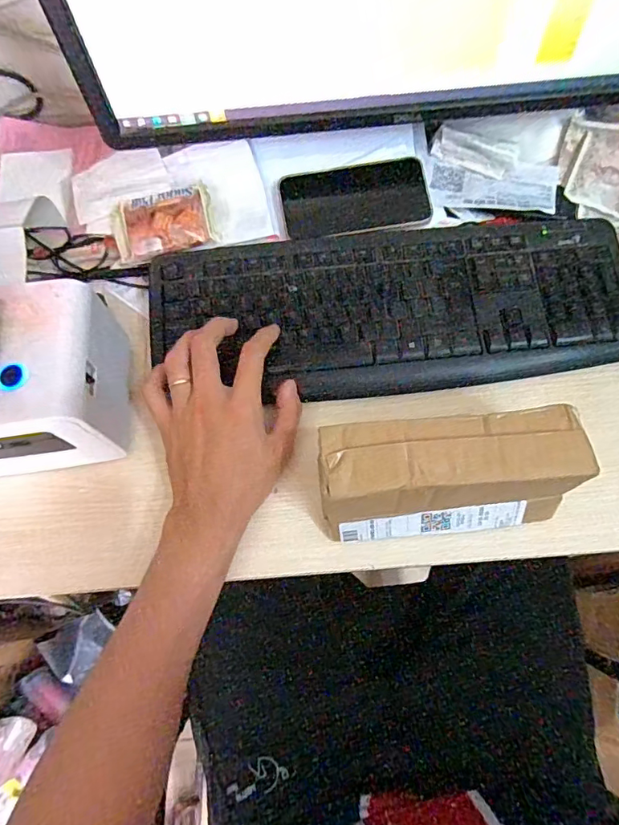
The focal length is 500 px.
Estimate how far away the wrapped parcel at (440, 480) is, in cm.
37.9
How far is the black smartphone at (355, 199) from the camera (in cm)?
49.9
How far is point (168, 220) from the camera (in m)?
0.471
